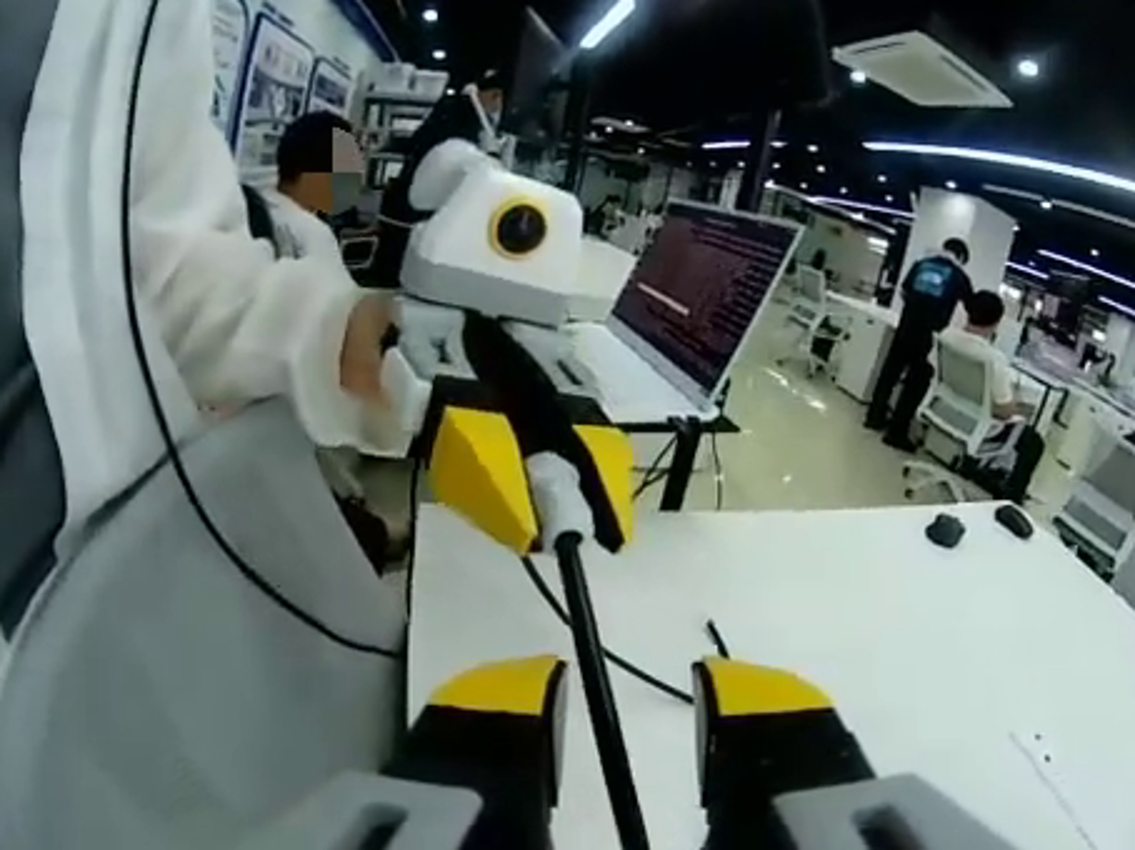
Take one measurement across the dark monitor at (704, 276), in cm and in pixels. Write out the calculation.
Actual size ≈ 23.3 cm
Endpoints: (657, 366), (738, 214)
Size in the image = √((738 - 657)² + (366 - 214)²) = 172 px
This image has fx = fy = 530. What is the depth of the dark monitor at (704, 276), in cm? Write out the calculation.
Distance = focal length · actual size / size in the image = 530 · 23.3 / 172 = 71.8 cm
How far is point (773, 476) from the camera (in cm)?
258.2
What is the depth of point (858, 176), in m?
4.96
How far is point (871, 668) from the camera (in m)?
0.48
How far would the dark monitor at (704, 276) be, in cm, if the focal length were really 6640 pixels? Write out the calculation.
Distance = focal length · actual size / size in the image = 6640 · 23.3 / 172 = 899.5 cm
